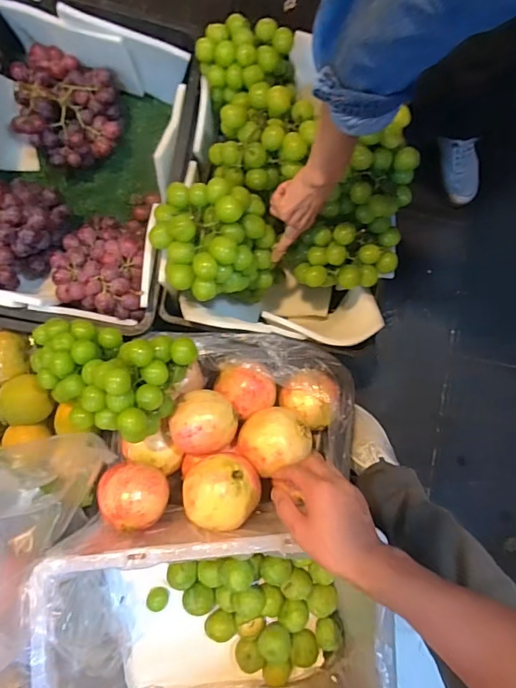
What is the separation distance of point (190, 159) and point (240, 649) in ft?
2.315

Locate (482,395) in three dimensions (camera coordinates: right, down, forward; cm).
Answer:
(51.2, 11.8, 101.4)

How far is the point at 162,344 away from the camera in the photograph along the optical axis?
0.538m

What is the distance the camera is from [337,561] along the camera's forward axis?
1.382 ft

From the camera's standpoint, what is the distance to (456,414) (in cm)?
100.3

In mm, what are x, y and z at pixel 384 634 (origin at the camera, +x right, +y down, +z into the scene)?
(144, 328, 507)

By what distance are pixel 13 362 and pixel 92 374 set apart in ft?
0.593

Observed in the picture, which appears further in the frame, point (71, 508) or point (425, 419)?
point (425, 419)

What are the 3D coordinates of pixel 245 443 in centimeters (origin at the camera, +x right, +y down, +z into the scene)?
(-1.6, 13.3, 60.8)

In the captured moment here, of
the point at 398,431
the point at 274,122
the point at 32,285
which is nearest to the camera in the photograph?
the point at 274,122

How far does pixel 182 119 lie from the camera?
67.8 centimetres

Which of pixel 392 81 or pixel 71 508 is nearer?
pixel 392 81

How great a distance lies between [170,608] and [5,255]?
54.5 centimetres

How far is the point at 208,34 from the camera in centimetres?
64.4

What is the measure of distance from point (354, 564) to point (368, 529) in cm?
4.3

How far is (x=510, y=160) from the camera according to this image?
41.37 inches

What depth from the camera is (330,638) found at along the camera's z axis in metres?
0.629

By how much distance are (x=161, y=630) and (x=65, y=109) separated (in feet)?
2.666

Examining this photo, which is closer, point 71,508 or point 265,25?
point 71,508

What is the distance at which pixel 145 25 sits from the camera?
0.689 m

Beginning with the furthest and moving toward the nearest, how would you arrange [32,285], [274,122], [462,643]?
[32,285]
[274,122]
[462,643]

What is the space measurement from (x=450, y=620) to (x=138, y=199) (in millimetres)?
765

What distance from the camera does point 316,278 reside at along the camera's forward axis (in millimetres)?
688
